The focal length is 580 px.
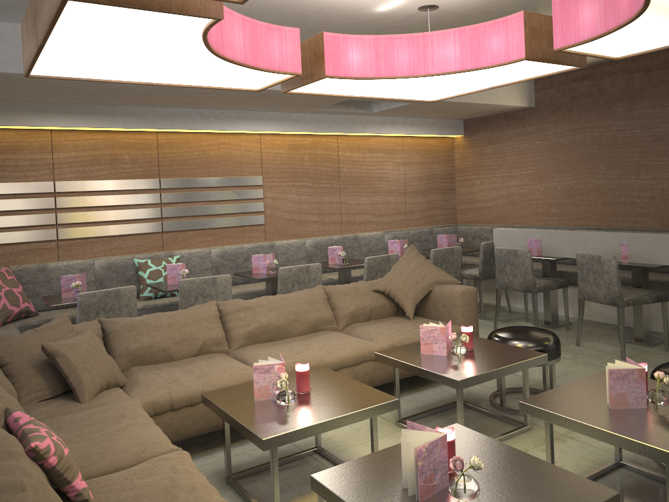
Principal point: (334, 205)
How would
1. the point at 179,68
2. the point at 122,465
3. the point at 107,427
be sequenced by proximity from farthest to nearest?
the point at 179,68
the point at 107,427
the point at 122,465

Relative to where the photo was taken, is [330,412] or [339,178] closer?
[330,412]

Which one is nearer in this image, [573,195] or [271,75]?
[271,75]

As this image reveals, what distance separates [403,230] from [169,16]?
208 inches

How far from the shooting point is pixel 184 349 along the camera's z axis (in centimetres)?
334

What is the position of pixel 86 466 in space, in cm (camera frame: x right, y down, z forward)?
(-88, 93, 206)

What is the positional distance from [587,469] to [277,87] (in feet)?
11.2

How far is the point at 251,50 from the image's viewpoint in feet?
8.49

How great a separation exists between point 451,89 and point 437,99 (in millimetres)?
353

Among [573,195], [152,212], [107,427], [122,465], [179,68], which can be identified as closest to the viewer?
[122,465]

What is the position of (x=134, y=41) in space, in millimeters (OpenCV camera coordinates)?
(-731, -599, 2110)

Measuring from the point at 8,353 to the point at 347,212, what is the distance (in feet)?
14.1

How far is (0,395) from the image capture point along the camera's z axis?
2118mm

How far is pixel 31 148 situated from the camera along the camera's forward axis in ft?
16.0

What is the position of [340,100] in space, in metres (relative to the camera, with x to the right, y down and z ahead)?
(0.05, -0.98, 5.40)

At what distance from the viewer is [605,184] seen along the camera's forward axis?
5819mm

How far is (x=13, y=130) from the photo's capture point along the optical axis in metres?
4.80

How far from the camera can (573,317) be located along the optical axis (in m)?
5.61

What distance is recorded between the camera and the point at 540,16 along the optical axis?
2734mm

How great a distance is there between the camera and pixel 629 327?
514cm

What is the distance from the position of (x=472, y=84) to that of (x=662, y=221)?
124 inches

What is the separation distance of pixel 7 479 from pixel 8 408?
67cm

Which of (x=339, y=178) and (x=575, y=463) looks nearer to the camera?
(x=575, y=463)
